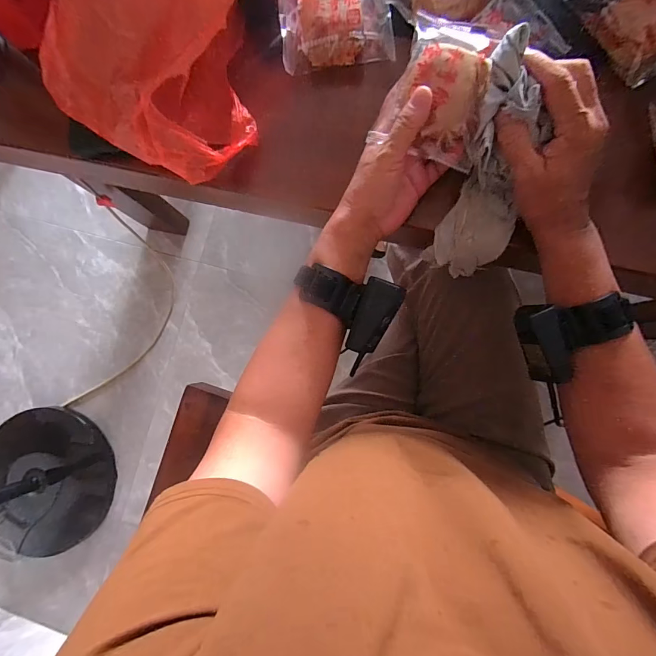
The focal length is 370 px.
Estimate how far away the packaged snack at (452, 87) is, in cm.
31.9
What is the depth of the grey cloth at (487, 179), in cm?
34.2
